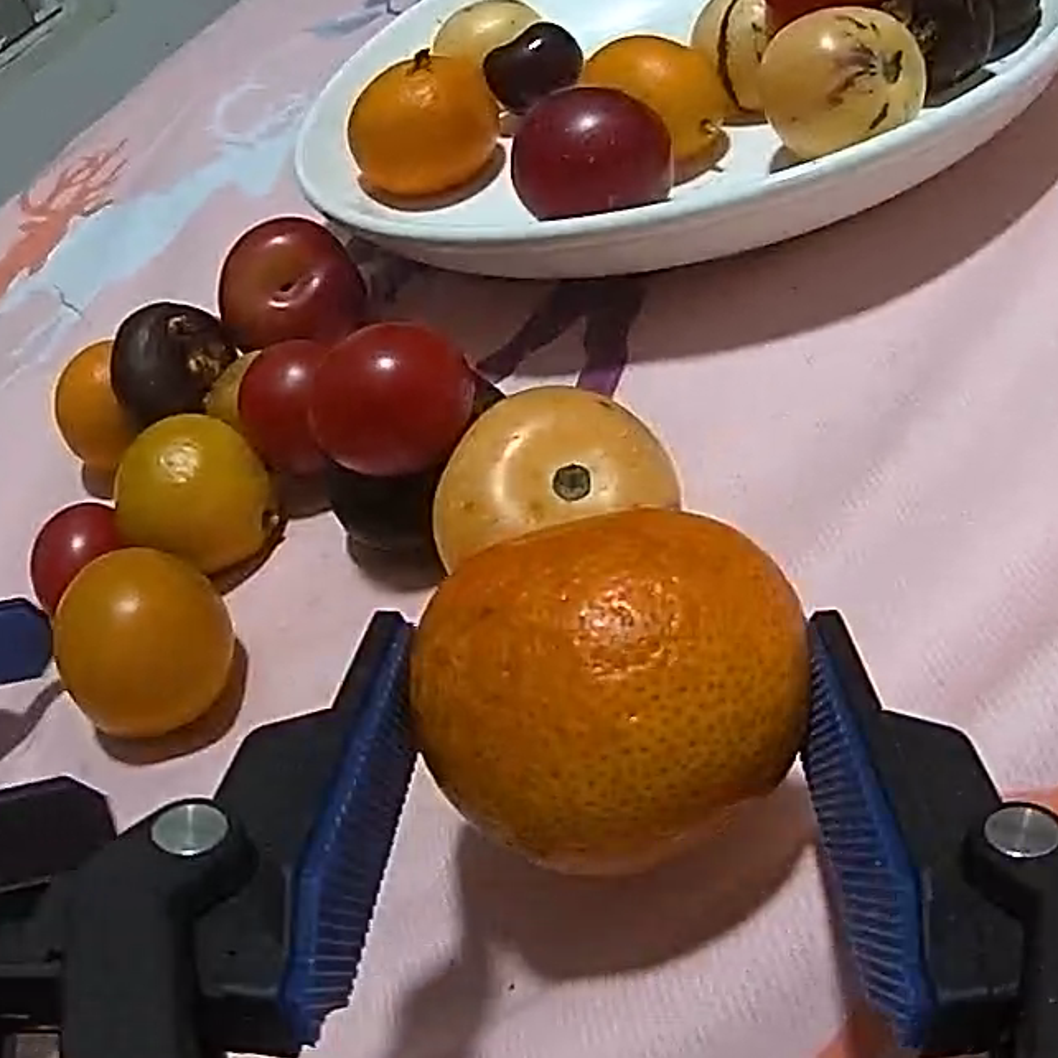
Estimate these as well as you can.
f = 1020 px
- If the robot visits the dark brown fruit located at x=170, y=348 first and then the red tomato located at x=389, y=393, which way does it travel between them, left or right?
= right
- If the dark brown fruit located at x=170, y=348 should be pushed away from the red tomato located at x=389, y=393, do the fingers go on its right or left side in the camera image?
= right
